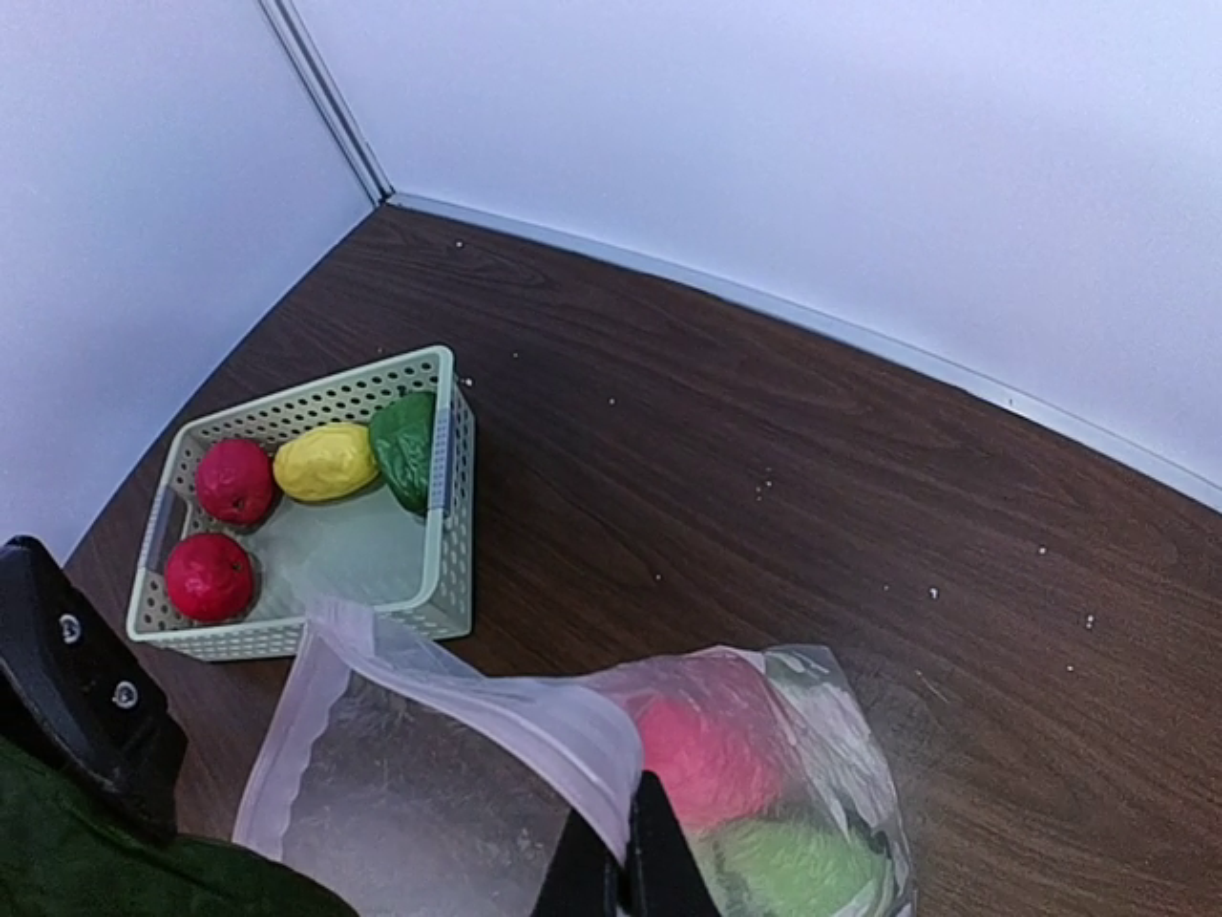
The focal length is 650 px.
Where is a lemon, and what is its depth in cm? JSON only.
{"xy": [329, 463], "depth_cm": 48.2}
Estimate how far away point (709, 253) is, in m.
0.553
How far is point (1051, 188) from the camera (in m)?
0.309
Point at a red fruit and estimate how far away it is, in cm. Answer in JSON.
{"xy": [210, 574], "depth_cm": 43.9}
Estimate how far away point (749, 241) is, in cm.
51.2
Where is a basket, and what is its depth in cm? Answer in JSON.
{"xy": [358, 549], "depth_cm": 48.6}
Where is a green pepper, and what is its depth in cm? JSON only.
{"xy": [401, 428], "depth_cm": 45.5}
